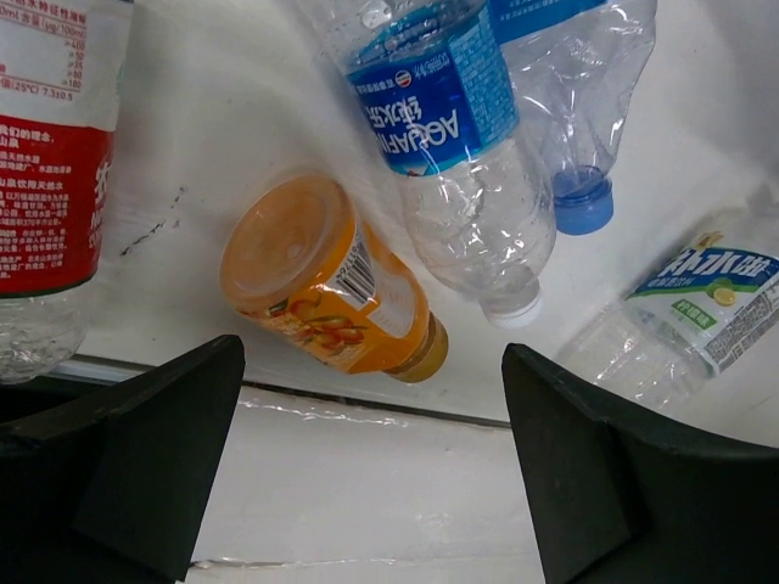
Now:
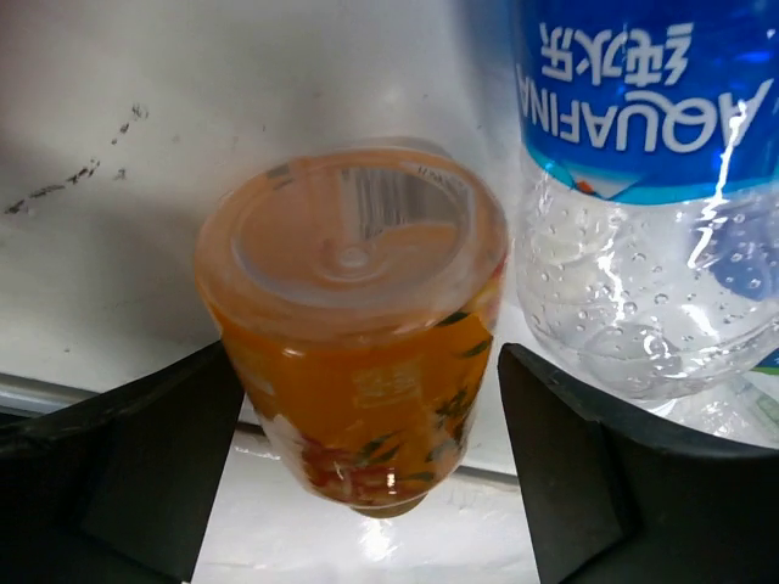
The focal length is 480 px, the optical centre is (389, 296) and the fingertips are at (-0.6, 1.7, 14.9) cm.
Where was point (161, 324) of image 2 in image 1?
[208, 311]
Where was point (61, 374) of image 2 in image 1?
[151, 356]
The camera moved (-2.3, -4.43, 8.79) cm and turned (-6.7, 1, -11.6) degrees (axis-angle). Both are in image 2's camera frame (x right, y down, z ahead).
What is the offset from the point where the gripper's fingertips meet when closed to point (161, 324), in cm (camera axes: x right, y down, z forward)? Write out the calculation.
Match in image 1: (208, 311)
Lens distortion: small
With the camera's turn undone = (208, 311) rotated by (6.7, -1, 11.6) degrees = (203, 217)
Disparity in y = 217 - 324 = -107 px
Pixels from centre = 217 - 296 = -79 px
Depth = (focal length * move down - pixels from centre * move ahead) / disparity = (480 * (-4.43) - (-79) * 8.79) / (-107) = (-2126.4 - (-694.41)) / (-107) = -1431.99 / (-107) = 13.4 cm
Right of the camera = (x - centre x) * depth / focal length = (161 - 389) * 13.4 / 480 = -6.4 cm
Down from the camera = (y - centre y) * depth / focal length = (324 - 296) * 13.4 / 480 = 0.8 cm
Offset = (right, down, depth) - fingertips = (-6.4, 0.8, 13.4) - (-0.6, 1.7, 14.9) = (-5.8, -0.9, -1.5) cm
Between the fingers? no
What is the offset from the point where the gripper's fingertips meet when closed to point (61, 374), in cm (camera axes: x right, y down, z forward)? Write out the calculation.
Match in image 1: (151, 356)
Lens distortion: small
With the camera's turn undone = (151, 356) rotated by (6.7, -1, 11.6) degrees = (139, 250)
Disparity in y = 250 - 374 = -124 px
Pixels from centre = 250 - 296 = -46 px
Depth = (focal length * move down - pixels from centre * move ahead) / disparity = (480 * (-4.43) - (-46) * 8.79) / (-124) = (-2126.4 - (-404.34)) / (-124) = -1722.06 / (-124) = 13.9 cm
Right of the camera = (x - centre x) * depth / focal length = (61 - 389) * 13.9 / 480 = -9.5 cm
Down from the camera = (y - centre y) * depth / focal length = (374 - 296) * 13.9 / 480 = 2.3 cm
Offset = (right, down, depth) - fingertips = (-9.5, 2.3, 13.9) - (-0.6, 1.7, 14.9) = (-8.9, 0.6, -1.0) cm
Between the fingers? no
